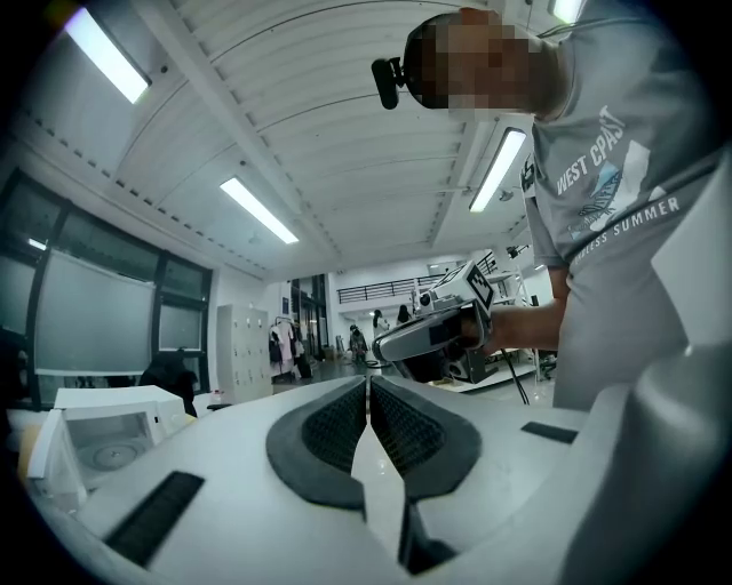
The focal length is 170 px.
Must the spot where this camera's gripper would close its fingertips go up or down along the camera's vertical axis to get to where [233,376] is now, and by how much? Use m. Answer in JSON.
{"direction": "down", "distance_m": 1.274}

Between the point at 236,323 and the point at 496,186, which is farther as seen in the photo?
the point at 236,323

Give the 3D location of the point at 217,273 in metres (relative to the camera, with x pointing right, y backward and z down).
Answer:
(-2.785, -2.636, -0.352)

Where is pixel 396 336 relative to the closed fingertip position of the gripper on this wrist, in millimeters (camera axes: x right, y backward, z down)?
(21, -60, -9)

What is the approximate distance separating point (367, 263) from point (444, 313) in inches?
135.67

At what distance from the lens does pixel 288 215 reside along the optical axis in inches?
85.68

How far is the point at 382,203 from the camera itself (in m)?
2.294

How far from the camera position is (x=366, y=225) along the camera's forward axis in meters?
2.765

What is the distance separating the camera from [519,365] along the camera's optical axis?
2604mm

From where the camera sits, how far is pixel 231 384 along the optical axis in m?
2.136

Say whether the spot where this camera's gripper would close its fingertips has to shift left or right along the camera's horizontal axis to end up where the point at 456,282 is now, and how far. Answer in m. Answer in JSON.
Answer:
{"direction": "right", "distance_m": 0.107}

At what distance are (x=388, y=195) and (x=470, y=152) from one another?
1106 mm

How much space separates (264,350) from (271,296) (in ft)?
4.979

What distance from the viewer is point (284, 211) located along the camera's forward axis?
216.4 centimetres

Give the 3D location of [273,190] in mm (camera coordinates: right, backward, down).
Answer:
(-1128, -1766, -1235)

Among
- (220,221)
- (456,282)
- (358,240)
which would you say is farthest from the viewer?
(358,240)

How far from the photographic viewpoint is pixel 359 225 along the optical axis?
9.006ft

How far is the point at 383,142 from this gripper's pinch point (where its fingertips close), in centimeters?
199.8

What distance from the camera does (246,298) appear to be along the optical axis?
322.6 centimetres

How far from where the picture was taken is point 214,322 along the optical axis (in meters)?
2.416

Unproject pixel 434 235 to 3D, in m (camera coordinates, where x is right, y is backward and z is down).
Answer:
(1.245, -3.061, -1.066)

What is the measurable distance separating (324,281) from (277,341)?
2.404 m

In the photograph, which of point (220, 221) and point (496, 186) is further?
point (220, 221)

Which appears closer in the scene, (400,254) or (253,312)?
(253,312)

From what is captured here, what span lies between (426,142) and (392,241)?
6.668ft

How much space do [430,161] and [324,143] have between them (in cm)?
116.5

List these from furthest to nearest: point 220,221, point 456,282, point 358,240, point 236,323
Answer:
point 358,240
point 236,323
point 220,221
point 456,282
